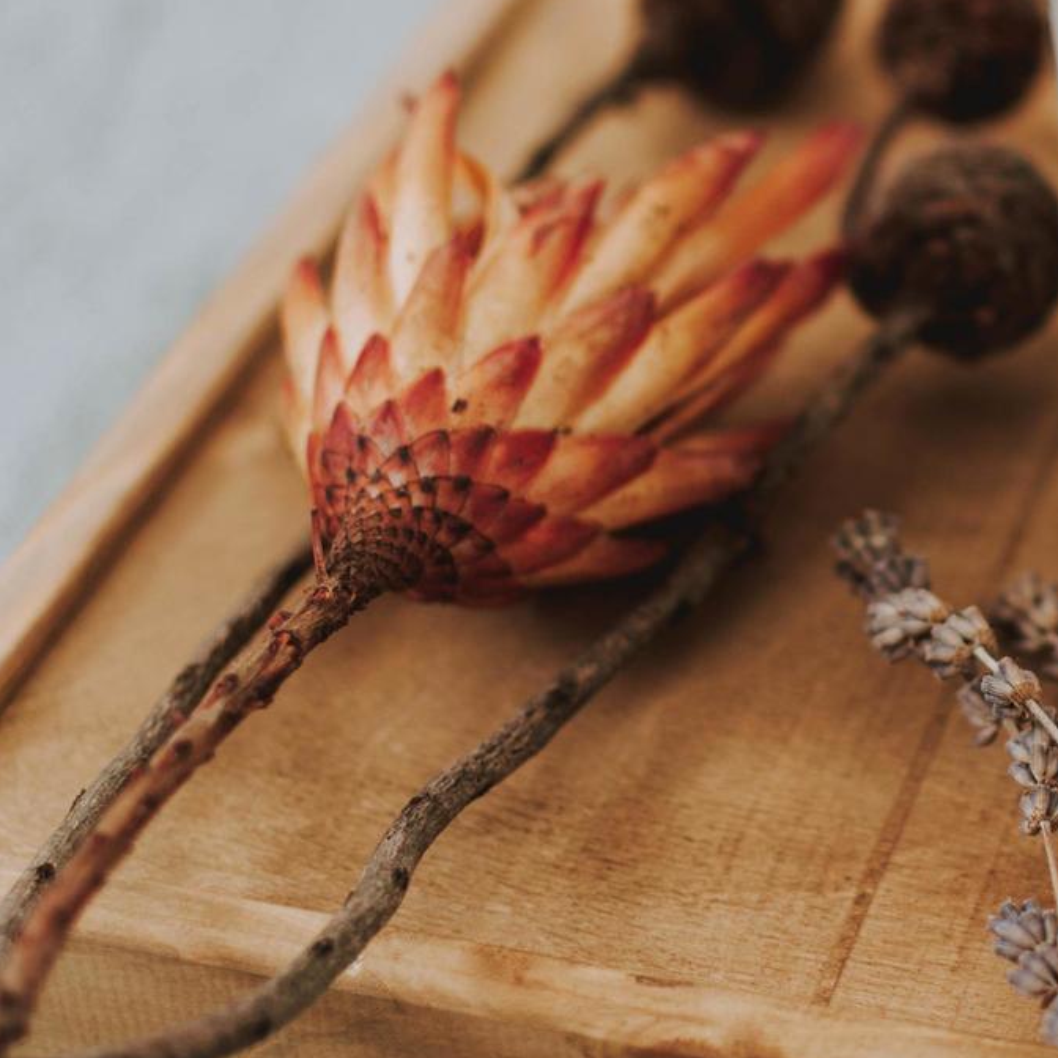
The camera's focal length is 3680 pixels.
**Compared to 13cm, is the dried protea flower at (539, 358) wider?
(a) No (b) Yes**
a

**The dried protea flower at (539, 358) and the dried brown seed pod at (967, 249): distance?
(a) 3cm (b) 16cm (c) 36cm (d) 7cm**
d

